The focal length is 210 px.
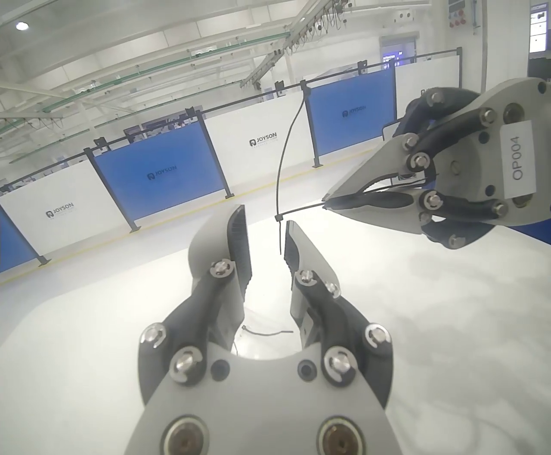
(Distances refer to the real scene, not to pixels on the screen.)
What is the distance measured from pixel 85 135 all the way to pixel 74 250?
2569 mm

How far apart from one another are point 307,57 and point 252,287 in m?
4.85

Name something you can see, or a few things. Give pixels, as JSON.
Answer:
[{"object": "long strap", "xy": [278, 192]}]

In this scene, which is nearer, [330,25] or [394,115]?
[394,115]

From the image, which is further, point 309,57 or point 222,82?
point 222,82

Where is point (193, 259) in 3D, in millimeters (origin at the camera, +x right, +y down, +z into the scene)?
(-32, 14, 91)

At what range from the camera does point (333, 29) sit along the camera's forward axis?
12.022ft

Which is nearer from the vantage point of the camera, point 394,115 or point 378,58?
point 394,115

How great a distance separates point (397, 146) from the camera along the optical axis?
10.4 centimetres

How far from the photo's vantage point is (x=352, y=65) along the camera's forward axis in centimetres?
366.2

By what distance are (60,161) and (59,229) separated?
97.4 centimetres

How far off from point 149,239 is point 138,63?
3.67 metres

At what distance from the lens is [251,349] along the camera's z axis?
263 mm

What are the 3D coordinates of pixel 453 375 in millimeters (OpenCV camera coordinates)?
(175, 139, 178)

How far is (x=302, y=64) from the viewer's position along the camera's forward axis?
3.83 meters

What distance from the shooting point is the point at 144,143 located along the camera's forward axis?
2654 mm

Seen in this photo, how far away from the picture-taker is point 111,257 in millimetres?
2460

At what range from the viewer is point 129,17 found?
10.406 feet
